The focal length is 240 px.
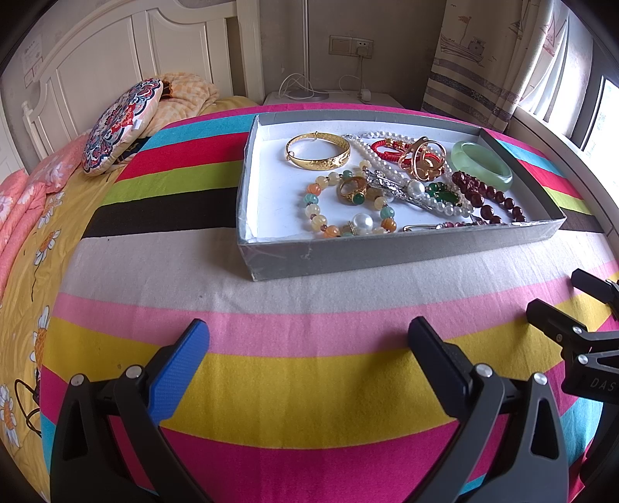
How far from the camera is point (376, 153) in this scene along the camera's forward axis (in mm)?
204

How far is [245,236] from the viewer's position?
11.2 centimetres

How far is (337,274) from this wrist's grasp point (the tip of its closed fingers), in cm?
2.9

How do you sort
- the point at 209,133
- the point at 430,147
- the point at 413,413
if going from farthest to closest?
the point at 209,133 > the point at 430,147 > the point at 413,413

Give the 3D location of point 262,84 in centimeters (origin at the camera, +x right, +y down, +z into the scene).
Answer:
(-17.6, -64.9, 72.5)

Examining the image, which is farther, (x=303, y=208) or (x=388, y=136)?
(x=388, y=136)

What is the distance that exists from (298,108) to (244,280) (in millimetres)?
269

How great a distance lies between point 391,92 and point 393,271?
991 millimetres

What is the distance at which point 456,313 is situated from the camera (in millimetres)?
116

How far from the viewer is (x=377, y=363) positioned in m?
0.10

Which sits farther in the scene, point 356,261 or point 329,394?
point 356,261

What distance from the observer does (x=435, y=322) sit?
113 mm

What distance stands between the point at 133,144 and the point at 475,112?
1055 millimetres

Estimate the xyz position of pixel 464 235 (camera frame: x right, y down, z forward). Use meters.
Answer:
(0.091, -0.011, 0.119)

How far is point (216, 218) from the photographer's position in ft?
0.53

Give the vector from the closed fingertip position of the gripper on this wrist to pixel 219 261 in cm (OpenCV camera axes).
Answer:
(-5.4, -3.1, 0.8)

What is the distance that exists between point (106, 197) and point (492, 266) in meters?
0.37

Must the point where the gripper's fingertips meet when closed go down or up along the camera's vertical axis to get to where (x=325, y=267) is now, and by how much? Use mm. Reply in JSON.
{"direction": "up", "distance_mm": 28}

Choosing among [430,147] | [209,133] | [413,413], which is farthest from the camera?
[209,133]

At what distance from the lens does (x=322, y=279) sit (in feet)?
0.42

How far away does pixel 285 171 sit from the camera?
187 mm

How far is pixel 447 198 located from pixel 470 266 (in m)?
0.06

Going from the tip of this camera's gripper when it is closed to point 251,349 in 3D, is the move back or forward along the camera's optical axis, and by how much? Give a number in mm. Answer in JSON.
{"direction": "back", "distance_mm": 23}

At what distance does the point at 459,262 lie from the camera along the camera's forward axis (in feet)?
0.45

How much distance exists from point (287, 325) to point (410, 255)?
7.8 centimetres

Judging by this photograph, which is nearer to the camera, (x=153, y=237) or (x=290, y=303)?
(x=290, y=303)

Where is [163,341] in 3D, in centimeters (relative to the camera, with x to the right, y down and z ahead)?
(-8.0, 4.7, 10.7)
